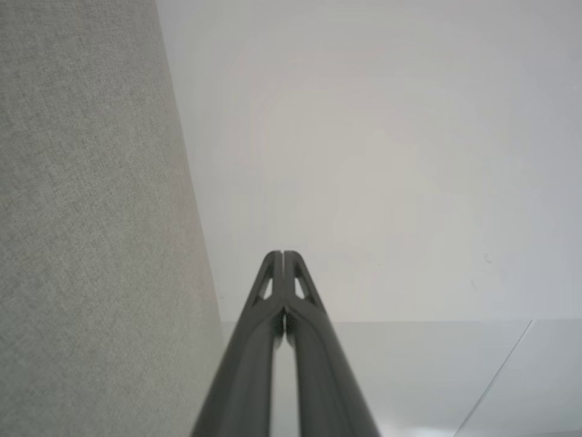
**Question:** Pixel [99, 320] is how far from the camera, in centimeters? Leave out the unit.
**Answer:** 20.1

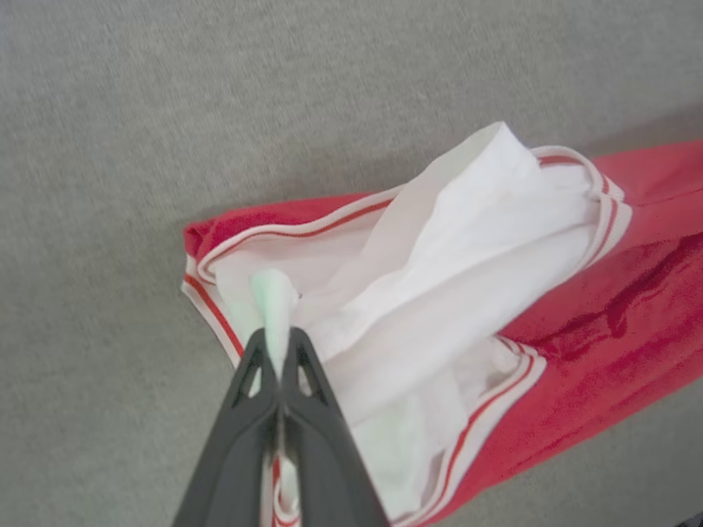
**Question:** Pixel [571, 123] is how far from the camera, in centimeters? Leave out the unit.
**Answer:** 28.6

